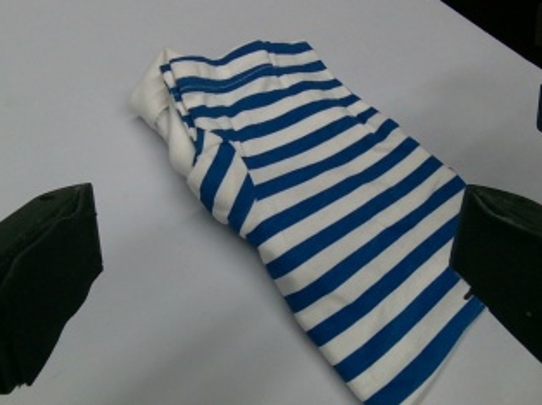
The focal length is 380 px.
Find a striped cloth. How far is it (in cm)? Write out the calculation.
Location: (306, 171)
Endpoints: (225, 57), (452, 343)
Size in pixels = √((452 - 225)² + (343 - 57)²) = 365 px
Actual size ≈ 20.3 cm
Distance = focal length × actual size / size in pixels = 380 × 20.3 / 365 = 21.1 cm
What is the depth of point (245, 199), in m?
0.187
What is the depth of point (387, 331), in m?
0.178
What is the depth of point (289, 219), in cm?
19.1
